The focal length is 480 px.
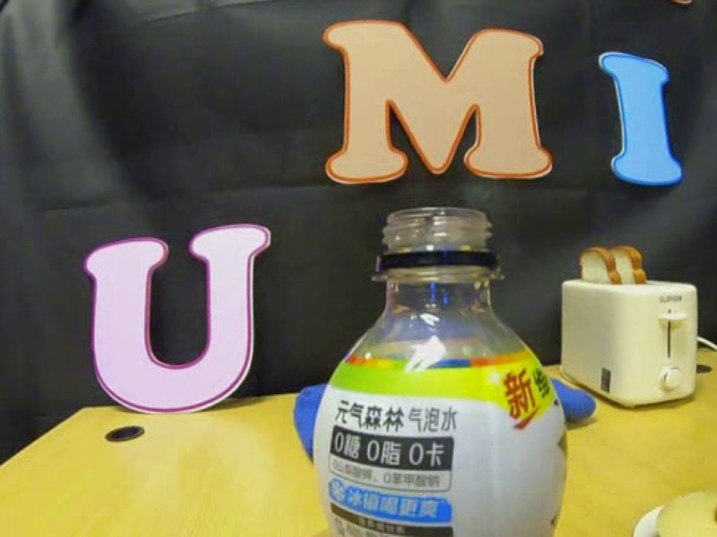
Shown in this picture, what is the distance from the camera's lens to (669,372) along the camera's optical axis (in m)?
0.460

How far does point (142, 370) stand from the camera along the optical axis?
2.208ft

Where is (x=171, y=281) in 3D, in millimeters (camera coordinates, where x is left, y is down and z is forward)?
(299, 13, 712)

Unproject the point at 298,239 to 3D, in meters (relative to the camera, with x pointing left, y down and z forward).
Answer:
(0.095, -0.053, 0.730)

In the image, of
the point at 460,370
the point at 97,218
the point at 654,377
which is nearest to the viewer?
the point at 460,370

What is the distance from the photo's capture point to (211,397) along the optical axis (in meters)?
0.679

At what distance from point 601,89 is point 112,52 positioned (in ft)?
2.922

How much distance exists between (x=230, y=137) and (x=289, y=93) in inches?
4.82

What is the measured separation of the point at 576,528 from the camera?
0.246 metres

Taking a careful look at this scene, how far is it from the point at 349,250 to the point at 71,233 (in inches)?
18.64

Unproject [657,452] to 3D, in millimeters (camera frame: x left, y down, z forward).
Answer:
(-279, 191, 346)

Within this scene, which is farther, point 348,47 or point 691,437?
point 348,47

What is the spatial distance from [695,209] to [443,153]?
46.4 centimetres

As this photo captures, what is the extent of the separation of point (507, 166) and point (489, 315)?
0.703 m

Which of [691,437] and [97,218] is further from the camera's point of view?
[97,218]

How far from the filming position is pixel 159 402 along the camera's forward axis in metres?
0.667

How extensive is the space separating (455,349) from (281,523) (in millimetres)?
319

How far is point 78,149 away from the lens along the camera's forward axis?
0.686m

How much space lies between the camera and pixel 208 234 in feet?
2.351

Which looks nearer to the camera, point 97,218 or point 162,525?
point 162,525

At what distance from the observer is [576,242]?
0.731 m

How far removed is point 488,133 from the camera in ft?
2.440

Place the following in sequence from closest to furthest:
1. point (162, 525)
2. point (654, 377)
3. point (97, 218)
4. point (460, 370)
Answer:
point (460, 370) → point (162, 525) → point (654, 377) → point (97, 218)
